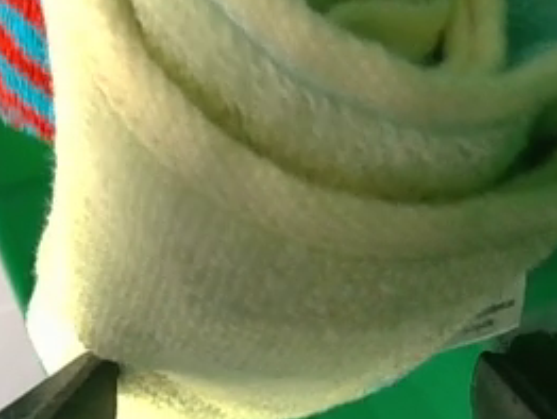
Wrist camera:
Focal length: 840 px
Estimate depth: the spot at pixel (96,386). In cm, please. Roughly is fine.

Depth: 13 centimetres.

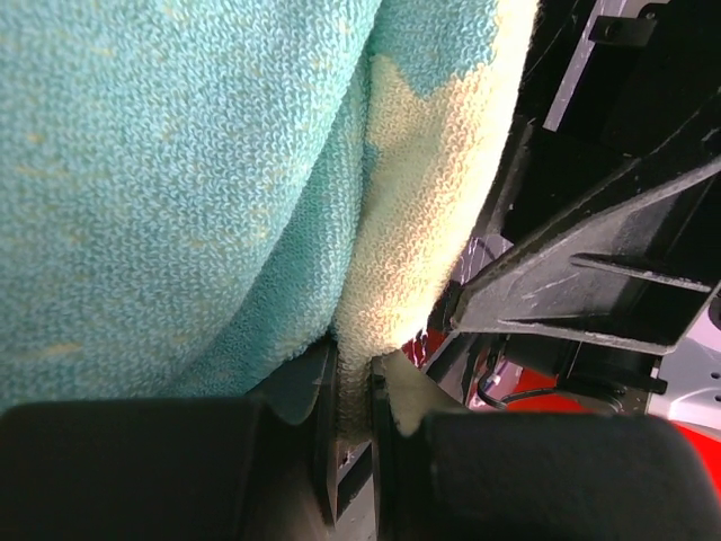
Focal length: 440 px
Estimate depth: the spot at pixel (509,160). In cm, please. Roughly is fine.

Depth: 18 centimetres.

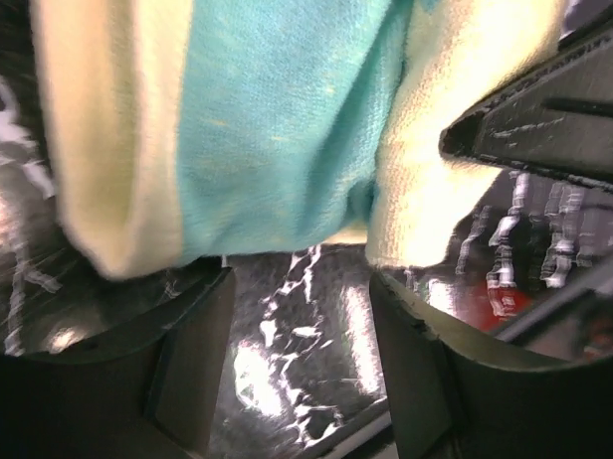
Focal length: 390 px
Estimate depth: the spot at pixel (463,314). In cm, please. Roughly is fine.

Depth: 25 centimetres.

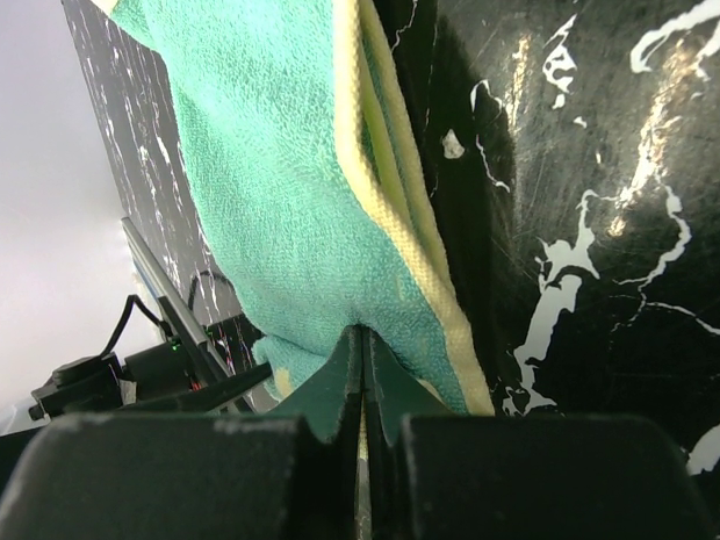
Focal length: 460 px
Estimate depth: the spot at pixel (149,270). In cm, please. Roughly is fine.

Depth: 58 centimetres.

